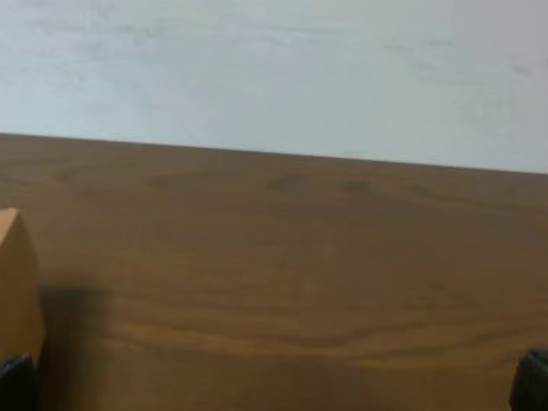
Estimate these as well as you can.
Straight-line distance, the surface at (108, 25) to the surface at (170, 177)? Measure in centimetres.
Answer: 18.4cm.
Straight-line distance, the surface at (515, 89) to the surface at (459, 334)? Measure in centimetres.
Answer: 32.5cm.
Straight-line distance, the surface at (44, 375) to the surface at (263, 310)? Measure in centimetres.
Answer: 15.5cm.
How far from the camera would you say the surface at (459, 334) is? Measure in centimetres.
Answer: 35.4cm.
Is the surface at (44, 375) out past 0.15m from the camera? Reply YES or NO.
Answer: YES.
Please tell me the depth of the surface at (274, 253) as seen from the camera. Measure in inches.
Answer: 16.7in.
